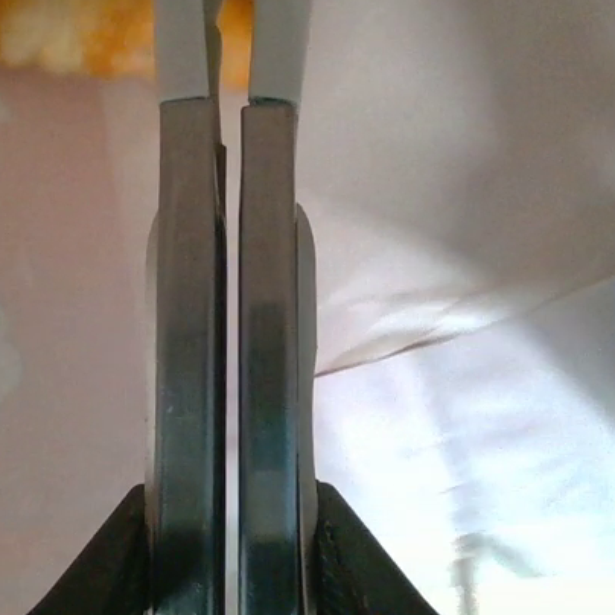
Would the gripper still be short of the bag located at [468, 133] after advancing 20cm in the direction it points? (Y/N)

N

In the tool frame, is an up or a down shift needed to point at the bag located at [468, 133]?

up

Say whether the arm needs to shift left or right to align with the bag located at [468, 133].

right

